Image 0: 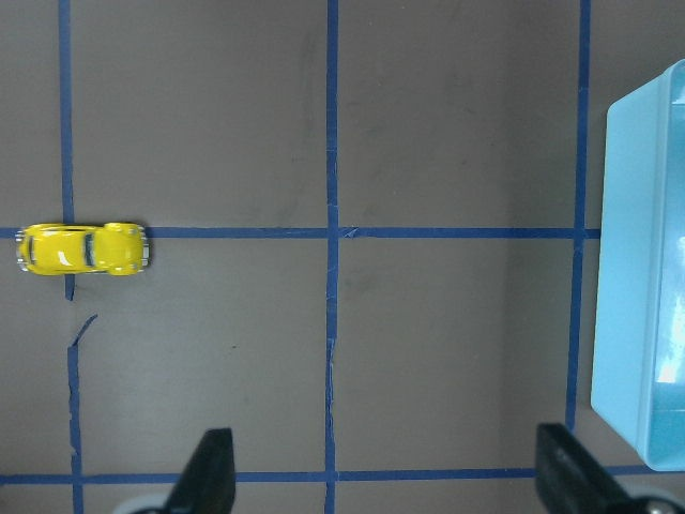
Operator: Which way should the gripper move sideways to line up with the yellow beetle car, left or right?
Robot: Left.
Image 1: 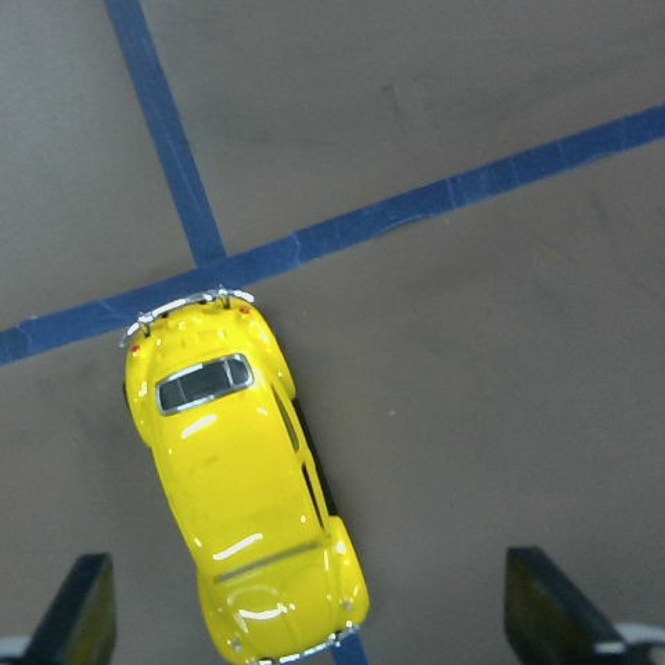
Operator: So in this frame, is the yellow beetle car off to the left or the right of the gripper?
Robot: Left.
